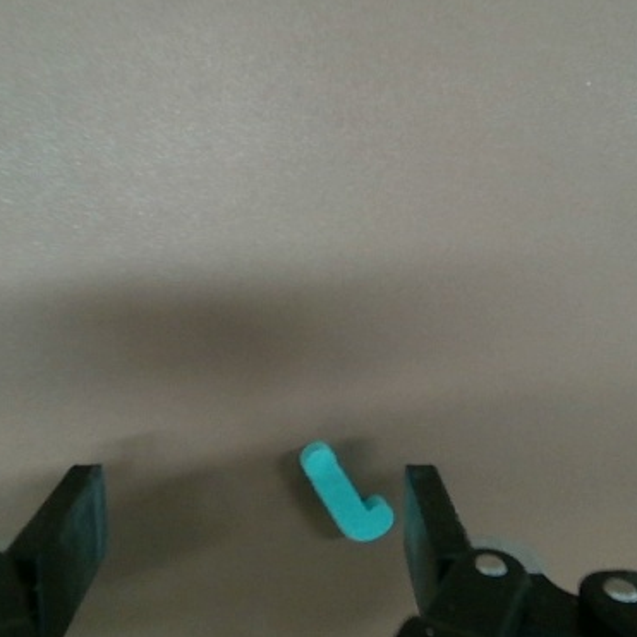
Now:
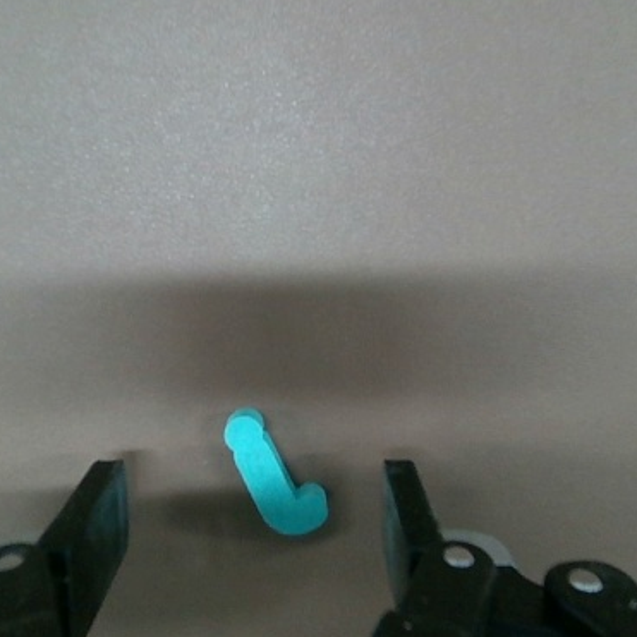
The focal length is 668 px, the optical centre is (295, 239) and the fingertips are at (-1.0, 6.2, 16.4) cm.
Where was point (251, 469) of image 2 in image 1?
[326, 488]
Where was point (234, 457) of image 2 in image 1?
[309, 479]
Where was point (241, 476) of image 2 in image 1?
[317, 494]
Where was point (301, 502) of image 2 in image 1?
[371, 513]
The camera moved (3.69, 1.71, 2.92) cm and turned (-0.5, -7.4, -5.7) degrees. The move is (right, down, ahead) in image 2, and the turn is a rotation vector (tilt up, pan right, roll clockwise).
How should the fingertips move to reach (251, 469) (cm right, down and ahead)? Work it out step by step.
Same point in image 1: (326, 488)
Lens distortion: small
Corrected for the turn = (326, 488) rotated by (0.5, 7.4, 5.7) degrees = (388, 491)
Parallax in x = 388 − 251 = 137 px
Pixels from centre = 388 − 295 = 93 px
Depth = (focal length × move right − pixels from centre × move ahead) / parallax = (668 × 3.69 − 93 × 2.92) / 137 = (2464.92 − 271.56) / 137 = 2193.36 / 137 = 16.0 cm
Right of the camera = (x − centre x) × depth / focal length = (251 − 295) × 16.0 / 668 = -1.1 cm
Down from the camera = (y − centre y) × depth / focal length = (469 − 239) × 16.0 / 668 = 5.5 cm
Offset = (right, down, depth) − fingertips = (-1.1, 5.5, 16.0) − (-1.0, 6.2, 16.4) = (-0.1, -0.7, -0.4) cm
If I closed now, would that point be between the fingertips? yes
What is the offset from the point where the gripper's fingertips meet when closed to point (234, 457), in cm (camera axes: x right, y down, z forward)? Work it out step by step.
Same point in image 1: (309, 479)
Lens distortion: small
Corrected for the turn = (309, 479) rotated by (0.5, 7.4, 5.7) degrees = (372, 479)
Parallax in x = 372 − 234 = 138 px
Pixels from centre = 372 − 295 = 77 px
Depth = (focal length × move right − pixels from centre × move ahead) / parallax = (668 × 3.69 − 77 × 2.92) / 138 = (2464.92 − 224.84) / 138 = 2240.08 / 138 = 16.2 cm
Right of the camera = (x − centre x) × depth / focal length = (234 − 295) × 16.2 / 668 = -1.5 cm
Down from the camera = (y − centre y) × depth / focal length = (457 − 239) × 16.2 / 668 = 5.3 cm
Offset = (right, down, depth) − fingertips = (-1.5, 5.3, 16.2) − (-1.0, 6.2, 16.4) = (-0.5, -0.9, -0.2) cm
If I closed now, would that point be between the fingertips? yes
